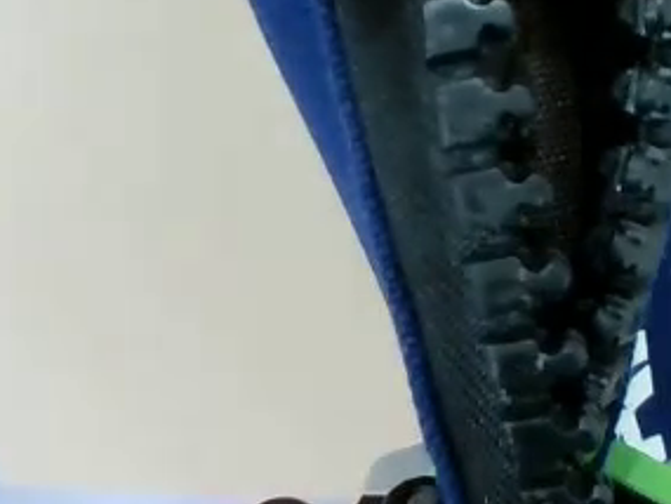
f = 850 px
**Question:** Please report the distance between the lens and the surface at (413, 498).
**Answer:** About 10.5 cm from the camera.

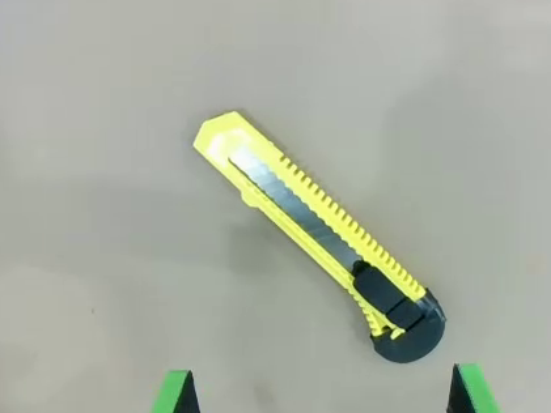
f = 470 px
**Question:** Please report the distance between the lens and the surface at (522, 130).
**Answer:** About 18.5 cm from the camera.

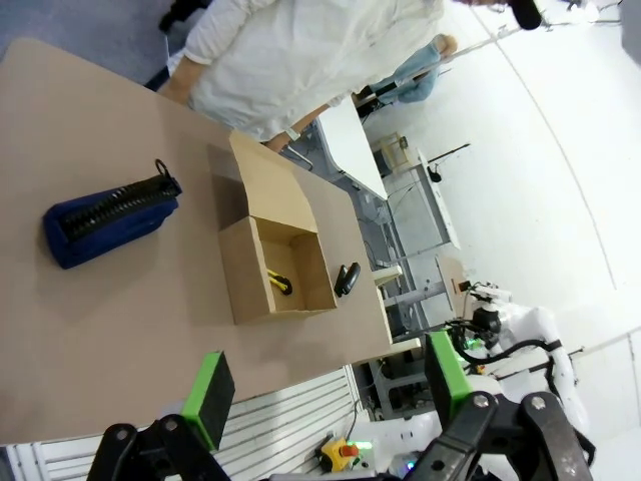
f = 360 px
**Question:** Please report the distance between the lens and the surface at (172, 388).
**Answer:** About 47.3 cm from the camera.

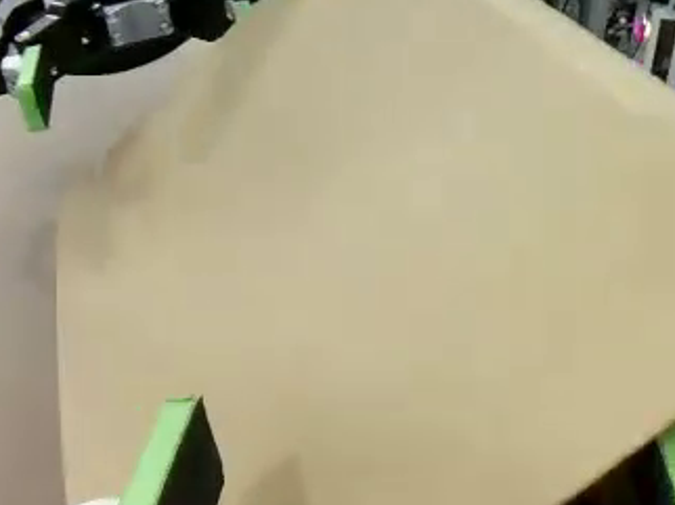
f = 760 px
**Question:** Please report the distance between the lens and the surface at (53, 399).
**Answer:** About 34.3 cm from the camera.

